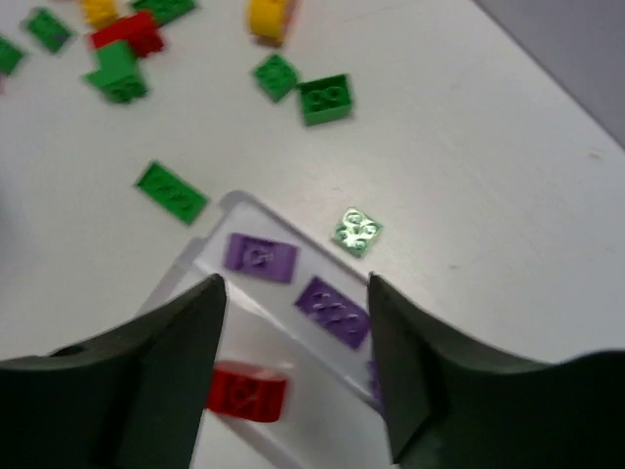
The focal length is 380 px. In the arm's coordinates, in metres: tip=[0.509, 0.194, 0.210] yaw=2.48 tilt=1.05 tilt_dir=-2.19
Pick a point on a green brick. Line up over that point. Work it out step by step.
Green brick: pixel (179, 197)
Going straight down, the gripper lands at: (321, 293)
Offset right in the picture: about -0.132 m
Offset up in the picture: about 0.088 m
Picture right, in the arm's axes = (cos(yaw), sin(yaw)) = (cos(2.48), sin(2.48)) = (-0.789, 0.614)
Picture up, in the arm's axes = (-sin(yaw), cos(yaw)) = (-0.614, -0.789)
Move = offset right * picture right + offset up * picture up = -0.132 * (-0.789, 0.614) + 0.088 * (-0.614, -0.789) = (0.050, -0.150) m
Goal = tip + move = (0.509, 0.194) + (0.050, -0.150) = (0.559, 0.044) m
Distance to move = sqrt(0.050^2 + (-0.150)^2) = 0.158 m
Lined up already (within 0.02 m)? 0.158 >= 0.02, so no
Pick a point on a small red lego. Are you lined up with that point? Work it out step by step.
Small red lego: pixel (246, 391)
Going straight down, the gripper lands at: (321, 293)
Offset right in the picture: about -0.055 m
Offset up in the picture: about -0.074 m
Picture right, in the arm's axes = (cos(yaw), sin(yaw)) = (cos(2.48), sin(2.48)) = (-0.789, 0.614)
Picture up, in the arm's axes = (-sin(yaw), cos(yaw)) = (-0.614, -0.789)
Move = offset right * picture right + offset up * picture up = -0.055 * (-0.789, 0.614) + (-0.074) * (-0.614, -0.789) = (0.089, 0.025) m
Goal = tip + move = (0.509, 0.194) + (0.089, 0.025) = (0.598, 0.219) m
Distance to move = sqrt(0.089^2 + 0.025^2) = 0.092 m
Lined up (within 0.02 m)? 0.092 >= 0.02, so no
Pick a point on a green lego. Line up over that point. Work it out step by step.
Green lego: pixel (326, 100)
Going straight down, the gripper lands at: (321, 293)
Offset right in the picture: about 0.005 m
Offset up in the picture: about 0.171 m
Picture right, in the arm's axes = (cos(yaw), sin(yaw)) = (cos(2.48), sin(2.48)) = (-0.789, 0.614)
Picture up, in the arm's axes = (-sin(yaw), cos(yaw)) = (-0.614, -0.789)
Move = offset right * picture right + offset up * picture up = 0.005 * (-0.789, 0.614) + 0.171 * (-0.614, -0.789) = (-0.109, -0.132) m
Goal = tip + move = (0.509, 0.194) + (-0.109, -0.132) = (0.400, 0.062) m
Distance to move = sqrt((-0.109)^2 + (-0.132)^2) = 0.171 m
Lined up already (within 0.02 m)? 0.171 >= 0.02, so no
